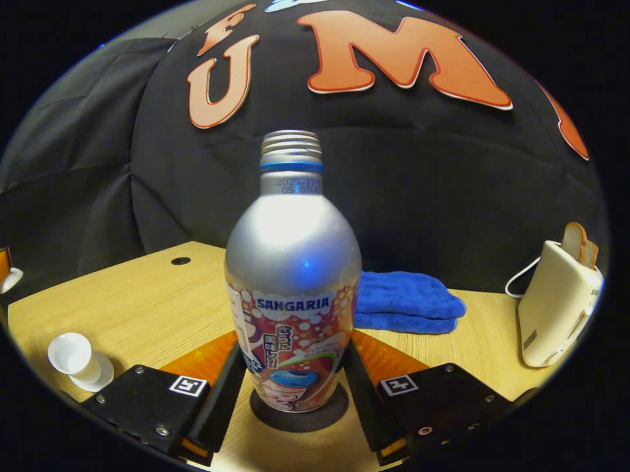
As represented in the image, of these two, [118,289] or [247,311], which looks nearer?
[247,311]

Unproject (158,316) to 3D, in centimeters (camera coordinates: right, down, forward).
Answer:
(-22.3, 13.3, 21.9)

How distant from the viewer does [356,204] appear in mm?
323

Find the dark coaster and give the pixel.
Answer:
[330, 410]

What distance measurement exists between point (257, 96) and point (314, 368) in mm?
449

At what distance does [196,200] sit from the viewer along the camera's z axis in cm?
46.5

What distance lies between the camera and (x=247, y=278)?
0.071 m

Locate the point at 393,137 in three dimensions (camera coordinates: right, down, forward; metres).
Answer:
(0.115, -0.157, 0.254)

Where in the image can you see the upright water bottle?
[292, 288]

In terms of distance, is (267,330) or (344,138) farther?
(344,138)

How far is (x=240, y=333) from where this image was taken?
0.084 metres

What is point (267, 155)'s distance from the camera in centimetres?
8.0

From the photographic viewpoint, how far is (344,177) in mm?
311

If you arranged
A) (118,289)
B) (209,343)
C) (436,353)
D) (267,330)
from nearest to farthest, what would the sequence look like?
(267,330), (209,343), (436,353), (118,289)

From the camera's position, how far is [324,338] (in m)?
0.078

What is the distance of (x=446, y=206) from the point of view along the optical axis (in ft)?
0.867

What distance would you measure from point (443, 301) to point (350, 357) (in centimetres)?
21.0

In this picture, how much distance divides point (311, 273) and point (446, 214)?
0.287 metres

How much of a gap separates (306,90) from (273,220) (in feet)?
1.086
